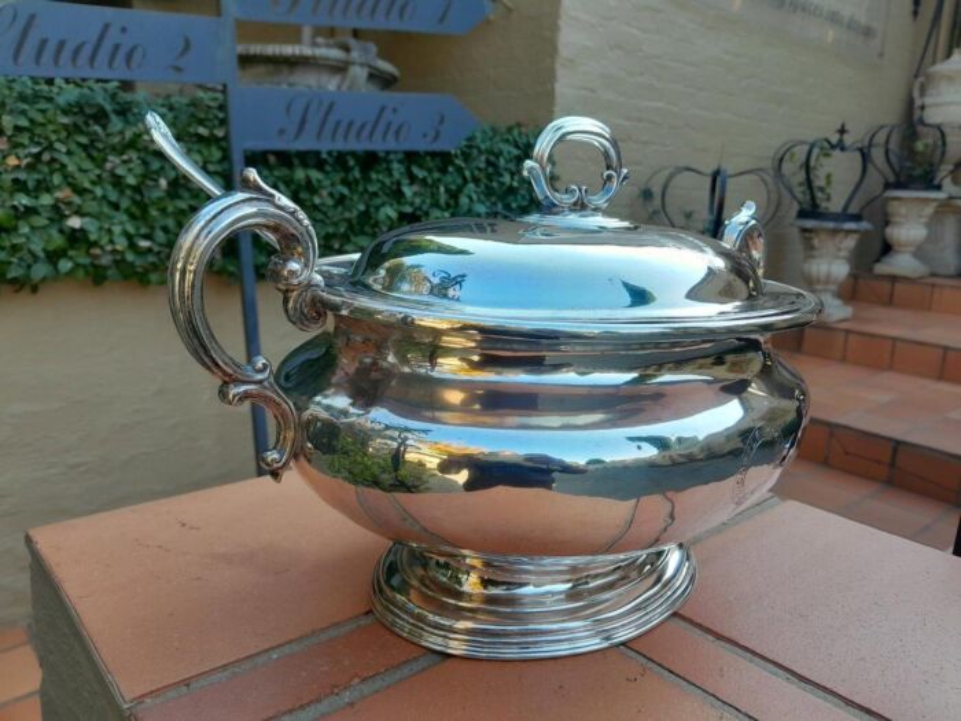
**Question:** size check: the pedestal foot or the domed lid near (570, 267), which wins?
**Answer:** the domed lid

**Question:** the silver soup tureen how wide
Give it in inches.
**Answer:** 12.5 inches

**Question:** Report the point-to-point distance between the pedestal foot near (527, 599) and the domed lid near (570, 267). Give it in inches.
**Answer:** 7.4 inches

